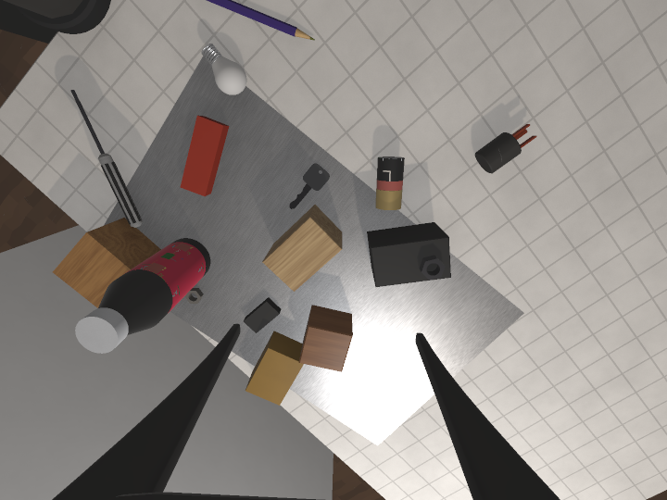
**Question:** Quick one: depth of the box near (407,253) in cm?
**Answer:** about 32.8 centimeters

**Question:** How much farther from the camera is the key near (311,182) than the bottle near (144,295) in cm?
**Answer:** about 8.4 centimeters

**Question:** Camera distance of the battery near (389,182) in cm?
**Answer:** about 33.8 centimeters

